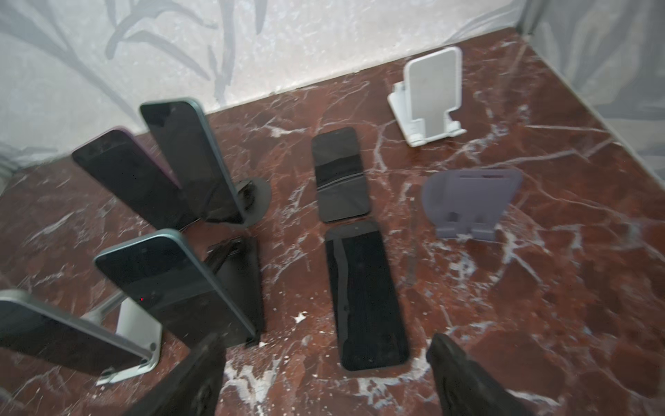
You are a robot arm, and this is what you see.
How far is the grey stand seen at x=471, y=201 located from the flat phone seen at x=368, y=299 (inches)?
5.6
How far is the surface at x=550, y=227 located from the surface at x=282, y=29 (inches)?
19.0
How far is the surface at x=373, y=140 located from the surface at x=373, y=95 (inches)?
3.8
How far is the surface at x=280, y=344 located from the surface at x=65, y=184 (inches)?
23.1
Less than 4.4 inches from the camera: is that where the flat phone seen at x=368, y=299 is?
nope
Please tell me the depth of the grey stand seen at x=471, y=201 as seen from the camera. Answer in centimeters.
23.2
